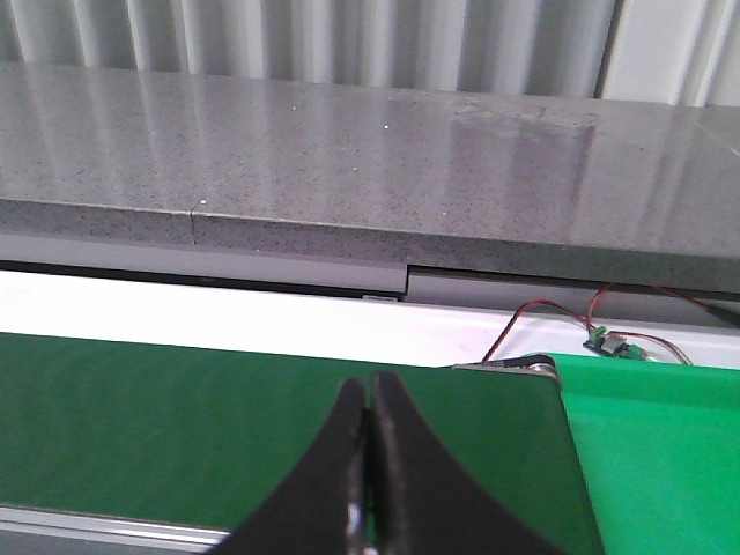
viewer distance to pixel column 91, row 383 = 0.400m
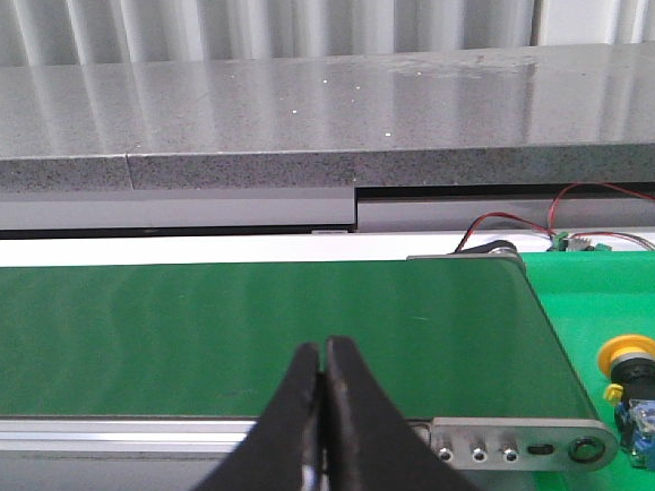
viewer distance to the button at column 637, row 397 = 0.321m
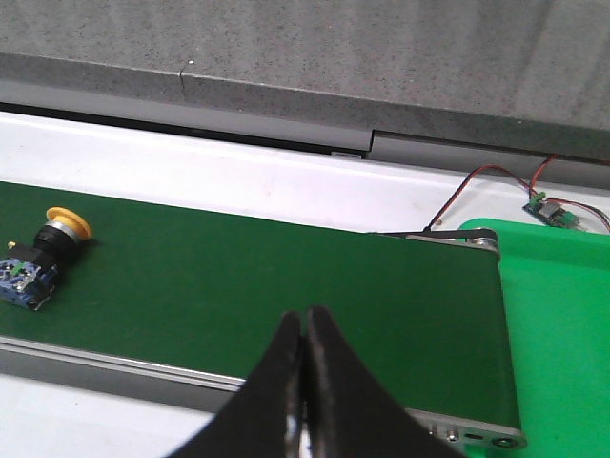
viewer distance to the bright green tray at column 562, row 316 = 0.432m
